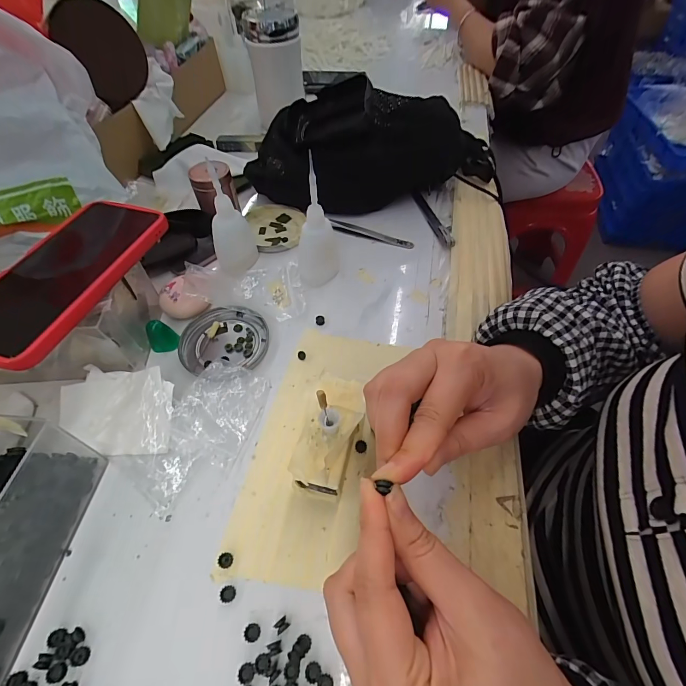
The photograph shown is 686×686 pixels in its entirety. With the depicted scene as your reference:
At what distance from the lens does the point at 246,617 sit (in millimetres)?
212

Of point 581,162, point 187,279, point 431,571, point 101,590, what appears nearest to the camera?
point 431,571

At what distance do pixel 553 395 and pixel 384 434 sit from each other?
0.152 m

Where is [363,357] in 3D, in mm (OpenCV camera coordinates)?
(19, 14, 319)

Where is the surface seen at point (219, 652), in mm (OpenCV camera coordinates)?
(-71, 178, 202)

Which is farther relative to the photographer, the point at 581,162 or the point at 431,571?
the point at 581,162

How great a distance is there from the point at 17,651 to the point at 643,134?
6.955 ft

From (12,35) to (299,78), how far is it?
37.9 cm

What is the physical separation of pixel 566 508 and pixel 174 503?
0.315 metres

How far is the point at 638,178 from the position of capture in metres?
1.400

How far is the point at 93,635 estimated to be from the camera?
0.208 metres

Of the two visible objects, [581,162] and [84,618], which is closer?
[84,618]

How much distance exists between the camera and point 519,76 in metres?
0.645

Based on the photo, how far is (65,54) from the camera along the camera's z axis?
35.4cm

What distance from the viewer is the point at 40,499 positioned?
0.233 m

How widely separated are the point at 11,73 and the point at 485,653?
22.05 inches

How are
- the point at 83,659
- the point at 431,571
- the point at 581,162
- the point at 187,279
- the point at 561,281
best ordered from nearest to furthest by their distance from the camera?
1. the point at 431,571
2. the point at 83,659
3. the point at 187,279
4. the point at 581,162
5. the point at 561,281

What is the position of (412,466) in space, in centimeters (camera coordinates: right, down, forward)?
(3.4, 6.0, 17.2)

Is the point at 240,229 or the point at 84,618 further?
the point at 240,229

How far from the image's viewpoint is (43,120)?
1.137 ft

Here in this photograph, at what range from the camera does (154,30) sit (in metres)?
0.522

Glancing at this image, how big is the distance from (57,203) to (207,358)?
0.789ft

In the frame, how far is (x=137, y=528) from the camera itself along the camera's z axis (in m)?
0.241
